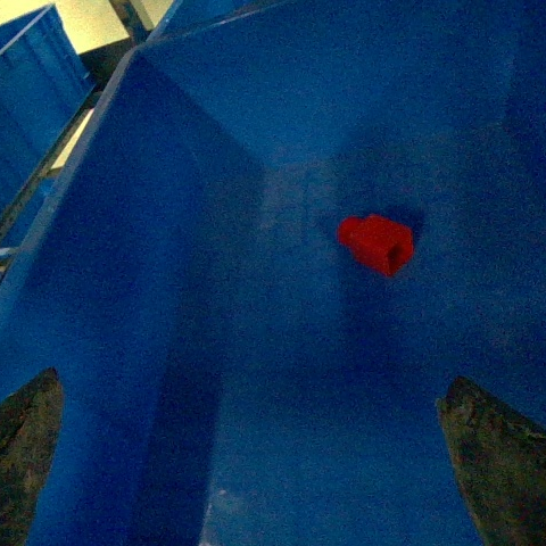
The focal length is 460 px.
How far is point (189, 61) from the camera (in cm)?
43.4
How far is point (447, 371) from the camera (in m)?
0.315
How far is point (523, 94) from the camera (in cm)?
37.7
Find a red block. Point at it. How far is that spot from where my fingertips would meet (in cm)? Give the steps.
Where the fingertips would meet: pixel (249, 382), depth ≈ 10.1 cm
Red block: pixel (377, 245), depth ≈ 36.3 cm
Ahead = object depth - fingertip depth = 36.3 - 10.1 = 26.2 cm
Right of the fingertips ≈ 12.6 cm
Down from the fingertips ≈ -5.1 cm
Total distance = √(ahead² + right² + down²) = √(26.2² + 12.6² + (-5.1)²) = 29.5 cm
